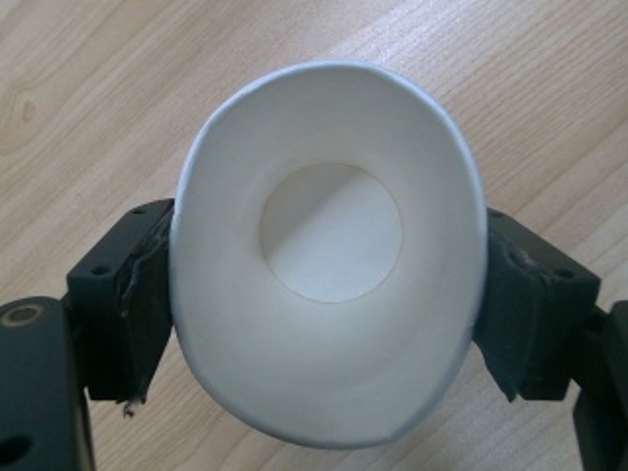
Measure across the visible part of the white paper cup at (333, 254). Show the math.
True size ~ 6.5 cm
Endpoints: (171, 254), (485, 254)
Size in the image = 485 - 171 = 314 px
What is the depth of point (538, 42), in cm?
15.4
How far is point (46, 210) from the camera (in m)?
0.19
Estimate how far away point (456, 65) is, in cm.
15.9
